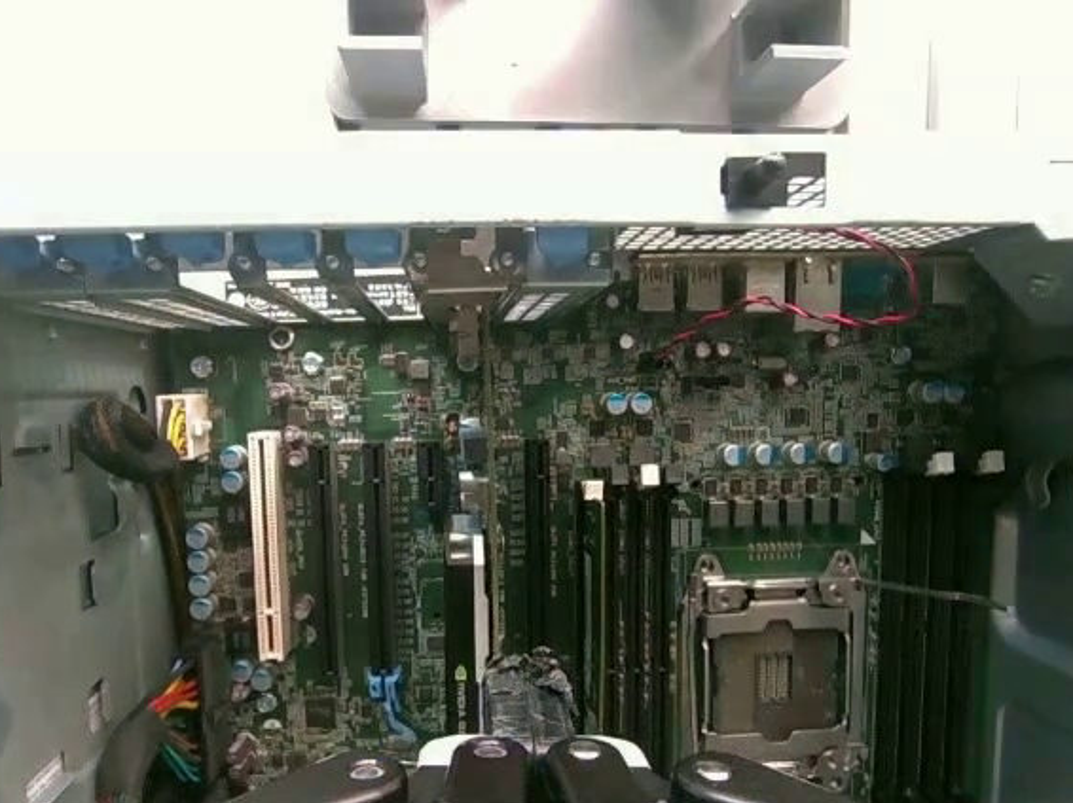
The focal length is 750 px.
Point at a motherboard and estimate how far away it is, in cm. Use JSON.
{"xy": [596, 500], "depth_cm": 26.7}
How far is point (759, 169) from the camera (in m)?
0.134
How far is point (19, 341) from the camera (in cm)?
19.3
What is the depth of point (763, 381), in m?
0.290
